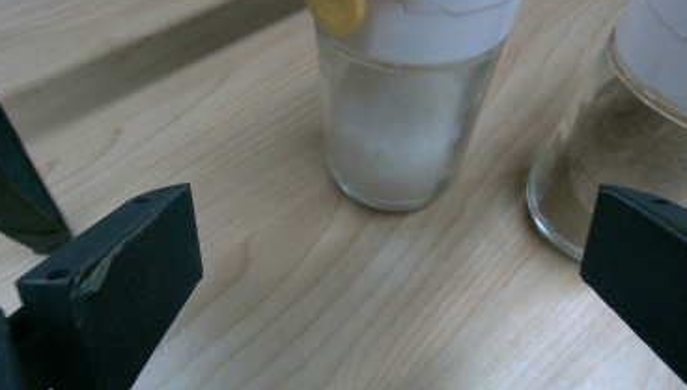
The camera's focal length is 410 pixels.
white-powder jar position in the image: (x=400, y=133)
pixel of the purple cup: purple cup not visible
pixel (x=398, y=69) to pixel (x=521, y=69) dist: 16 centimeters
